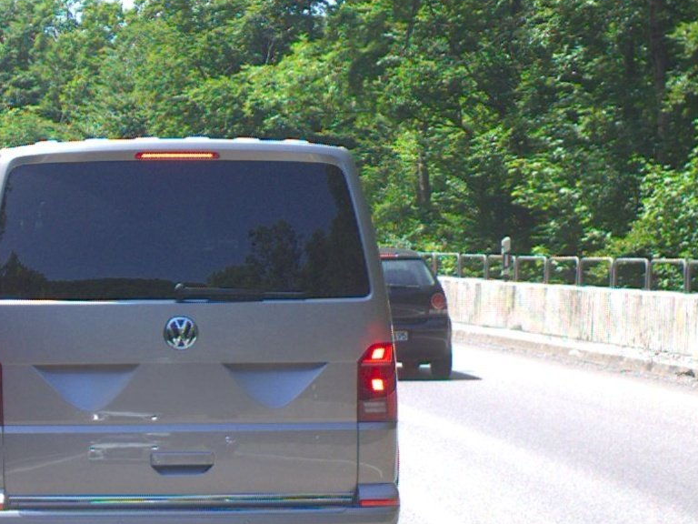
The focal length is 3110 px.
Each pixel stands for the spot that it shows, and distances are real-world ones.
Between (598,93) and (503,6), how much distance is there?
1567 cm

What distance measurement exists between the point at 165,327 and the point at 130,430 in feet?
1.37

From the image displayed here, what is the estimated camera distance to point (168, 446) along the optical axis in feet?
39.1

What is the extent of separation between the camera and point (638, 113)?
57.0 metres

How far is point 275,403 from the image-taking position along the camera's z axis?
11.8 m

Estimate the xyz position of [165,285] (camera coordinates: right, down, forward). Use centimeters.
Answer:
(-71, 9, 1202)

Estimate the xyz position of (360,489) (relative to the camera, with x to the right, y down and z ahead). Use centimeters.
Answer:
(4, 87, 1205)

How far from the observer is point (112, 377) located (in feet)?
39.2

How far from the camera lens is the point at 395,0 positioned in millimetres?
77352

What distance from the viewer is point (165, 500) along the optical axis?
1194cm

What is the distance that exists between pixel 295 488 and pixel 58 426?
3.10 feet

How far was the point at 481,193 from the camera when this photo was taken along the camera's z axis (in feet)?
255

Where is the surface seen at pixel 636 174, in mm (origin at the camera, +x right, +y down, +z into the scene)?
(5178, -1575, 56529)

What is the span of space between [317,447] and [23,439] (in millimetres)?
1136

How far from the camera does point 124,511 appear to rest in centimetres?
1190

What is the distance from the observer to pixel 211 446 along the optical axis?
11.9 meters
